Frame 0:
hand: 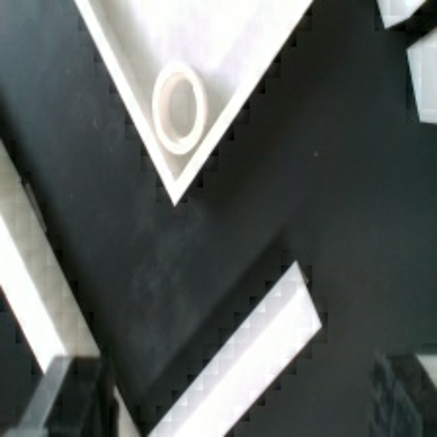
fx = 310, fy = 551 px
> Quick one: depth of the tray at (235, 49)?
Roughly 216 mm.
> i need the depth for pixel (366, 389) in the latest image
It's roughly 241 mm from the lens.
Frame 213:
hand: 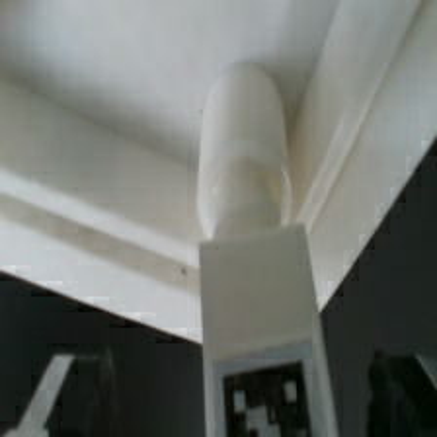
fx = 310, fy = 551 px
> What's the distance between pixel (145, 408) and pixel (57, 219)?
Approximately 137 mm.
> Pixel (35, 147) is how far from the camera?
112 mm or so.
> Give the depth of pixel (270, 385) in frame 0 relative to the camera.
Close to 245 mm.
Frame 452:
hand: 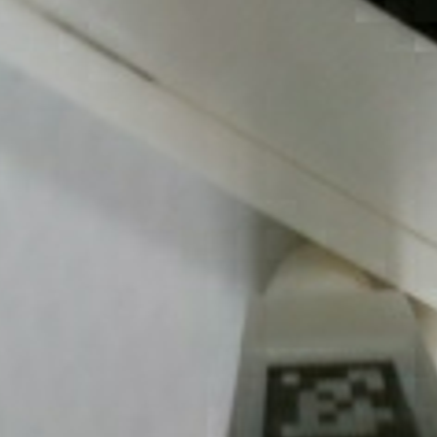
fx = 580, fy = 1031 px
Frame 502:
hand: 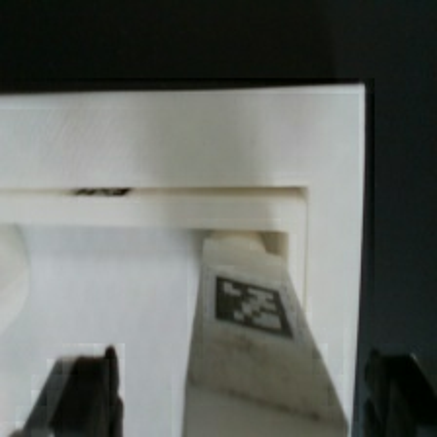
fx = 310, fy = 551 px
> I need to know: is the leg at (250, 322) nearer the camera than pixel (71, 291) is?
Yes
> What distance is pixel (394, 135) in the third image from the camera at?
110 mm, roughly.
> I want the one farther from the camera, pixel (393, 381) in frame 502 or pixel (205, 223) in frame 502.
Pixel (205, 223) in frame 502 is further away.
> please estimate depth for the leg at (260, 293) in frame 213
85 mm.
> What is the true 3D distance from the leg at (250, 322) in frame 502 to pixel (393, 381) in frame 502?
Straight line: 35 mm.
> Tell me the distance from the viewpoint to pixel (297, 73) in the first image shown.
Close to 217 mm.
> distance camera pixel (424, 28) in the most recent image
Maybe 134 mm.
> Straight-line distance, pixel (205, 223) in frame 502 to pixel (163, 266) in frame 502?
~37 mm
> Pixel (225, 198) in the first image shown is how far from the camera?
Roughly 229 mm.
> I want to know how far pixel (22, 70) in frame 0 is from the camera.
I'd estimate 226 mm.
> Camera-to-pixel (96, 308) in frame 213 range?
Around 185 mm.
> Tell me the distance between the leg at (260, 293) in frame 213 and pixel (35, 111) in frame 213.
My estimate is 94 mm.
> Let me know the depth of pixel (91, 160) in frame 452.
Approximately 143 mm.
